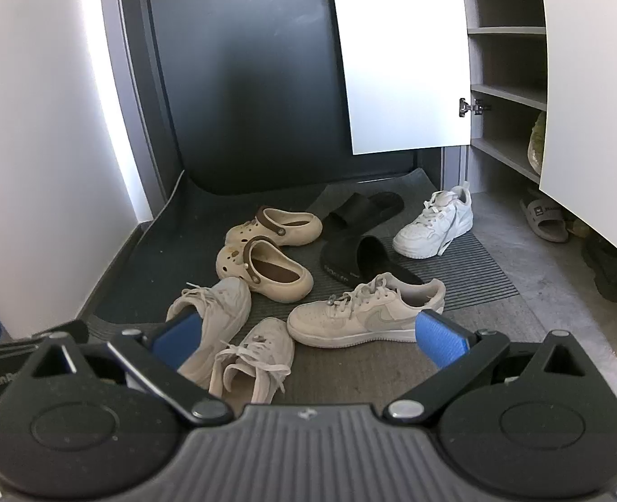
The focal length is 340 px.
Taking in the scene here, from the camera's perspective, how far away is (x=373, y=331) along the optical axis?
531 millimetres

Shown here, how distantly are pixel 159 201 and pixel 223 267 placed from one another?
428mm

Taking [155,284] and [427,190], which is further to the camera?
[427,190]

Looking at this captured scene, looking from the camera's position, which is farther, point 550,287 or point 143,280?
point 143,280

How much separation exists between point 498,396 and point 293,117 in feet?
3.588

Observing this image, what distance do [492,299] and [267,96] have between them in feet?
2.879

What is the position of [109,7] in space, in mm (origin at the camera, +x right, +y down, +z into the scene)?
(-610, -734, 690)

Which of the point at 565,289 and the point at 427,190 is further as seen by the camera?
the point at 427,190

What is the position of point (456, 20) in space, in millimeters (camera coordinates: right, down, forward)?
(409, -631, 702)

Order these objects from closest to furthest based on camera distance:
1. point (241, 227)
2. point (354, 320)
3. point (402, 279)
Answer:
point (354, 320) → point (402, 279) → point (241, 227)

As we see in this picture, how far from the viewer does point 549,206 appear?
74.8 centimetres

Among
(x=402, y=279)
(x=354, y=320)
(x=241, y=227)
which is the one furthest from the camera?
(x=241, y=227)

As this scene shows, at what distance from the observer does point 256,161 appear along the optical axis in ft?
3.657

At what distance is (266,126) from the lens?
105.3 cm

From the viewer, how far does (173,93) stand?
3.217 feet

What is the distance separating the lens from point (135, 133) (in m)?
0.887

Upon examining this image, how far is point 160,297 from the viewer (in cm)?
75.7

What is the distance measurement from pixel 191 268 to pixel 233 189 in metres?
0.416

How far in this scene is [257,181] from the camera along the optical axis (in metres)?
1.150

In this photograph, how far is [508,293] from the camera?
603 mm

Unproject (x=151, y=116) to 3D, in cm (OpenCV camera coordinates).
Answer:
(-50.3, -42.4, 93.2)

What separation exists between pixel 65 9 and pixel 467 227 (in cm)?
126.4

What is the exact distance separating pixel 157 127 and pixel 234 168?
306mm
